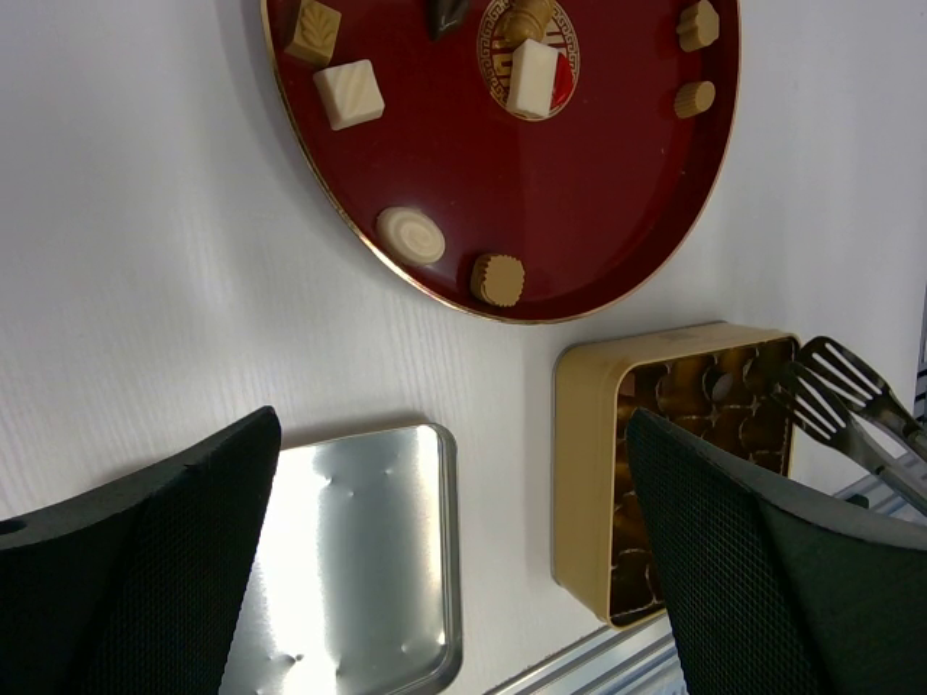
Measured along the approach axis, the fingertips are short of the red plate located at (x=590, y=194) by 0.221 meters.
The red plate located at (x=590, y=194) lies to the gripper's right.
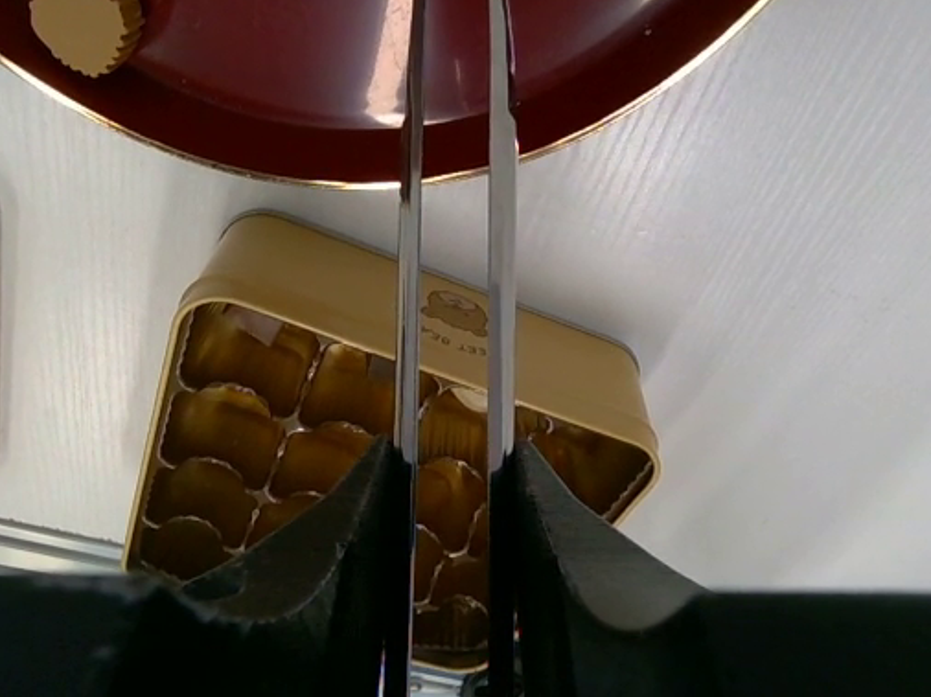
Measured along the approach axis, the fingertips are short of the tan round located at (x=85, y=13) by 0.125 meters.
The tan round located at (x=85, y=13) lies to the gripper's left.
